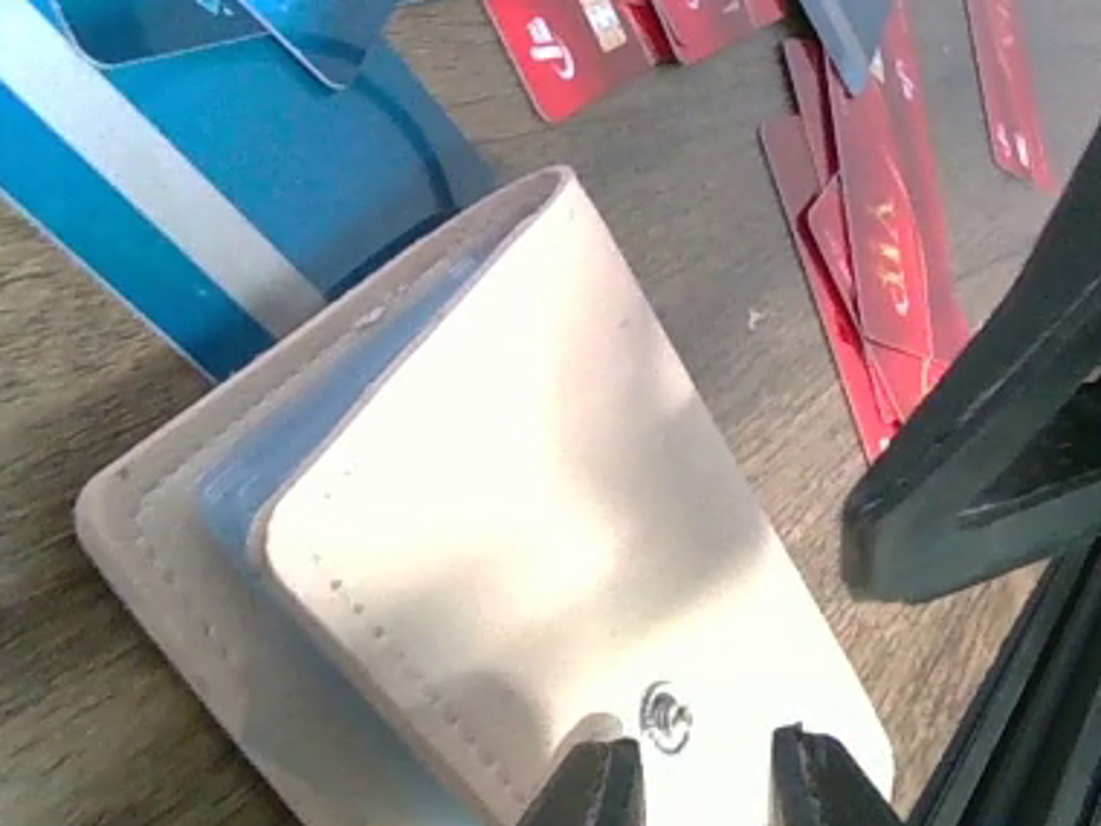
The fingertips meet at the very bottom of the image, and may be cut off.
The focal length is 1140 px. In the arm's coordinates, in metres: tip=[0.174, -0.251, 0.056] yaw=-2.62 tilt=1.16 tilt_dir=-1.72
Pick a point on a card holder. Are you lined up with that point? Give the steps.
Card holder: pixel (511, 549)
Going straight down, the gripper lands at: (414, 812)
Offset right in the picture ≈ 0.000 m
Offset up in the picture ≈ 0.026 m
Picture right, in the arm's axes = (cos(yaw), sin(yaw)) = (cos(-2.62), sin(-2.62)) = (-0.867, -0.498)
Picture up, in the arm's axes = (-sin(yaw), cos(yaw)) = (0.498, -0.867)
Move = offset right * picture right + offset up * picture up = 0.000 * (-0.867, -0.498) + 0.026 * (0.498, -0.867) = (0.013, -0.023) m
Goal = tip + move = (0.174, -0.251) + (0.013, -0.023) = (0.187, -0.274) m
Length of the move = sqrt(0.013^2 + (-0.023)^2) = 0.026 m
Lined up (within 0.02 m)? 0.026 >= 0.02, so no
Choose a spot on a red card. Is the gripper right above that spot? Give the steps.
Red card: pixel (1001, 62)
Going straight down, the gripper lands at: (414, 812)
Offset right in the picture ≈ 0.229 m
Offset up in the picture ≈ 0.233 m
Picture right, in the arm's axes = (cos(yaw), sin(yaw)) = (cos(-2.62), sin(-2.62)) = (-0.867, -0.498)
Picture up, in the arm's axes = (-sin(yaw), cos(yaw)) = (0.498, -0.867)
Move = offset right * picture right + offset up * picture up = 0.229 * (-0.867, -0.498) + 0.233 * (0.498, -0.867) = (-0.083, -0.316) m
Goal = tip + move = (0.174, -0.251) + (-0.083, -0.316) = (0.091, -0.567) m
Length of the move = sqrt((-0.083)^2 + (-0.316)^2) = 0.327 m
Lined up (within 0.02 m)? 0.327 >= 0.02, so no
